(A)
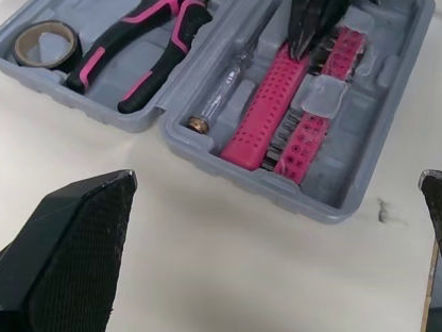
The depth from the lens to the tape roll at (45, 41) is 27.6 centimetres.
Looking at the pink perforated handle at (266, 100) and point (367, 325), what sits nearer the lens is point (367, 325).
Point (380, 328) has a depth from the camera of 20.9 centimetres.
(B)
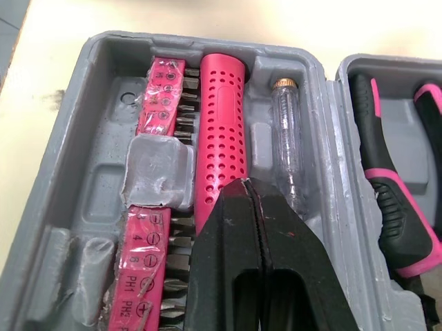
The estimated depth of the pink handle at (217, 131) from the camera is 11.8 centimetres.
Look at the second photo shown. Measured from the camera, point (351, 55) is 13.9 centimetres away.
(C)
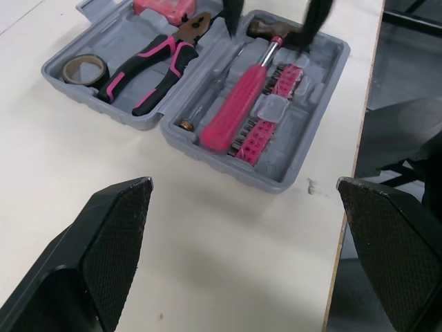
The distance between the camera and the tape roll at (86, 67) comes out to 26.0 centimetres.
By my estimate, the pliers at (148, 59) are 26.3 centimetres from the camera.
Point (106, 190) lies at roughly 8.0 centimetres from the camera.
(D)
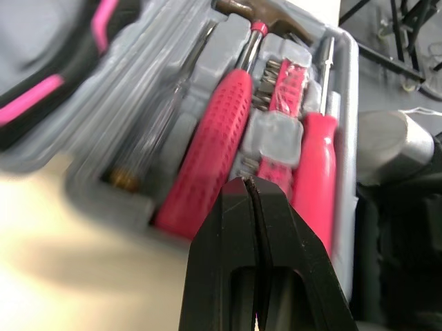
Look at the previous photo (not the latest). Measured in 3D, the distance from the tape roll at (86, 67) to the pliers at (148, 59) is 6.0 centimetres.
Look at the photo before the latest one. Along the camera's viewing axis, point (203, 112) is 24.7 centimetres out.
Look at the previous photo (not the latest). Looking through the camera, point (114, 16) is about 29.0 centimetres away.
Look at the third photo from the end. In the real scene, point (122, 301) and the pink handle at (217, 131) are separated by 7.4 centimetres, point to point.
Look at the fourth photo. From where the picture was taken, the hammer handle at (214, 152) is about 12.6 centimetres away.
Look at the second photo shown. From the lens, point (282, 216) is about 7.1 centimetres away.
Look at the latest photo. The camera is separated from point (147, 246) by 10.5 centimetres.
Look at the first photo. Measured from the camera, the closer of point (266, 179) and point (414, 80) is point (266, 179).
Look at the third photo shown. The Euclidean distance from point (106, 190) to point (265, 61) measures 23.7 centimetres.
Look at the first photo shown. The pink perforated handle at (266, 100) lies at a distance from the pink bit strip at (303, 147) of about 3.6 centimetres.
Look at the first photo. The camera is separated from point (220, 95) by 25.9 centimetres.
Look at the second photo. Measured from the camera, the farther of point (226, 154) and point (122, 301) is point (226, 154).
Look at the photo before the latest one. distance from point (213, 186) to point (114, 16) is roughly 21.9 centimetres
